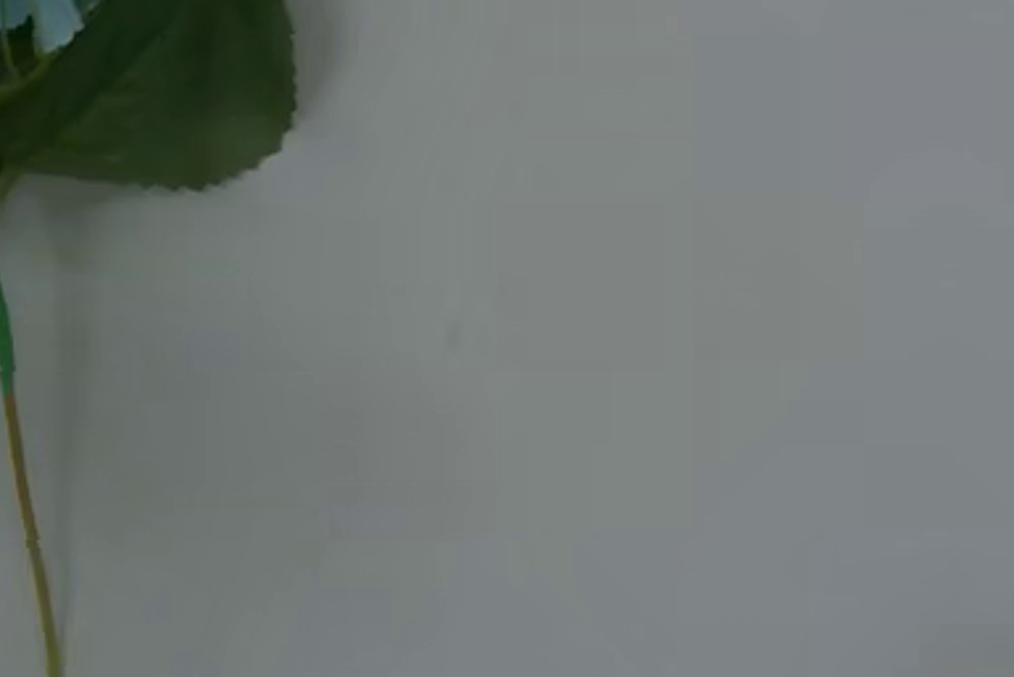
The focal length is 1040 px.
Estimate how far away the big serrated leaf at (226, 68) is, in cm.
24.9
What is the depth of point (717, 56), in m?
0.229
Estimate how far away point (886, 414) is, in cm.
23.0
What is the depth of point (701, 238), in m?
0.237
